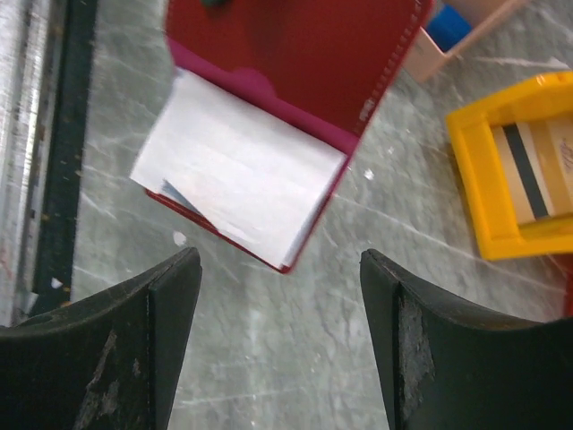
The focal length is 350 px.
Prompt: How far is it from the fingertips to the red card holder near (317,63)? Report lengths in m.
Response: Roughly 0.077m.

